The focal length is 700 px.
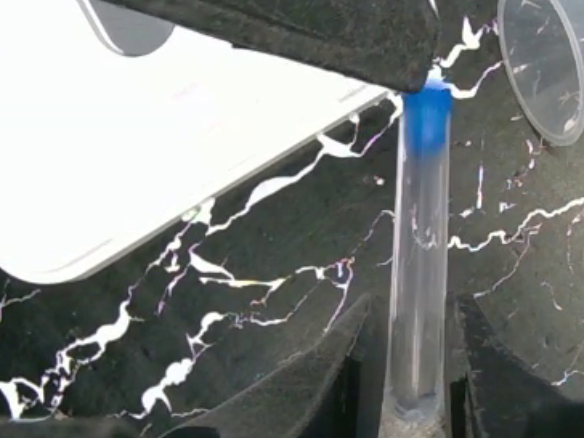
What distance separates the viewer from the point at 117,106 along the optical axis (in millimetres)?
307

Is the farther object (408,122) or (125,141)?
(125,141)

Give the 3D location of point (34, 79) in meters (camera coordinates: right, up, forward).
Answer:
(-0.103, 0.057, 0.316)

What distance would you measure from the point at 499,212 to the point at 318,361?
0.185m

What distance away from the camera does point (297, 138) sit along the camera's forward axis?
287 mm

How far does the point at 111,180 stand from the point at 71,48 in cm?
5.6

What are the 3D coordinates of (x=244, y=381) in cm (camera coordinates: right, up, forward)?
(-1.8, -6.8, 30.0)

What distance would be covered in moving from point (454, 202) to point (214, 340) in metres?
0.116

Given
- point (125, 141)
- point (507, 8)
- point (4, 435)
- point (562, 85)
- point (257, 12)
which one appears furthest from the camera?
point (125, 141)

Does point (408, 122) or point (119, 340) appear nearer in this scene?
point (408, 122)

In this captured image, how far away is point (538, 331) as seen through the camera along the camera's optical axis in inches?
10.38

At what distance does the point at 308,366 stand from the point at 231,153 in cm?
20.0

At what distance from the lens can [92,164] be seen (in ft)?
1.017

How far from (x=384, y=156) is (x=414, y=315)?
5.80 inches

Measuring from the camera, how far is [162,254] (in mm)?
314

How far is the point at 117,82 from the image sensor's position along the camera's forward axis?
1.005 feet

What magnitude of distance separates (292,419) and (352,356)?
30 millimetres

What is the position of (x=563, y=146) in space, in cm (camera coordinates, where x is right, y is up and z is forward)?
(10.8, 2.9, 26.2)

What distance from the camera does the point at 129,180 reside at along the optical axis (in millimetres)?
306

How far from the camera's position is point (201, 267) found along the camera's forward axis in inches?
12.13

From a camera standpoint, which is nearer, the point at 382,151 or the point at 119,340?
the point at 382,151

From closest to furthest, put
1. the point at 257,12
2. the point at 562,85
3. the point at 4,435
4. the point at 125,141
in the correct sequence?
the point at 4,435
the point at 257,12
the point at 562,85
the point at 125,141

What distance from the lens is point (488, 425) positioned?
0.073 m
